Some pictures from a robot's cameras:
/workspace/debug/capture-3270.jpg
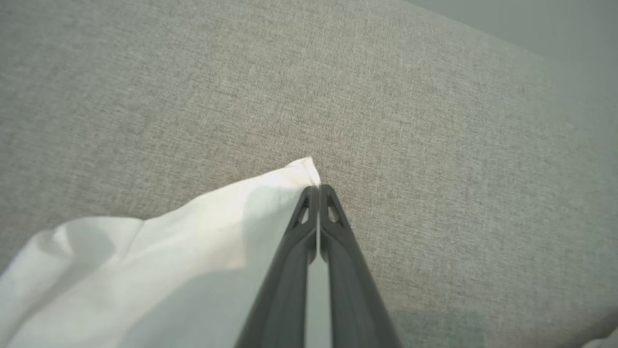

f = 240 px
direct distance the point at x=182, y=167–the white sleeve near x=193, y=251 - 0.036 metres
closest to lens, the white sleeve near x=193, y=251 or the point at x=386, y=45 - the white sleeve near x=193, y=251
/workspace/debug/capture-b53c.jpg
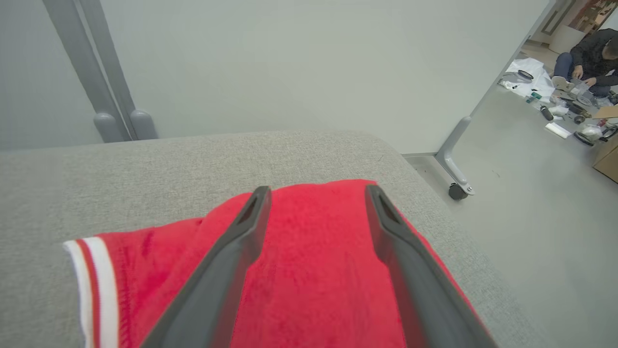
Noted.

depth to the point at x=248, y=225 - 0.083 metres
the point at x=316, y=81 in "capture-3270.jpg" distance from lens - 0.126 metres
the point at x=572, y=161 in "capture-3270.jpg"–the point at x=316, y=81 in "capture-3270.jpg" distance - 0.171 metres
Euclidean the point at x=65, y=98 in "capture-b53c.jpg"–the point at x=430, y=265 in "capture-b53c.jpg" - 0.640 metres
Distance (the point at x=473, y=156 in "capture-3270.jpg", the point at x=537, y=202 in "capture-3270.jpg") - 0.047 metres
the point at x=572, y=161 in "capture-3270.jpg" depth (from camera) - 0.144 metres
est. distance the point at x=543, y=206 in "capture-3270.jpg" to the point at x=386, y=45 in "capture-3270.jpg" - 0.130 metres
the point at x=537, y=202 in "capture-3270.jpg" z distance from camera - 0.131 metres
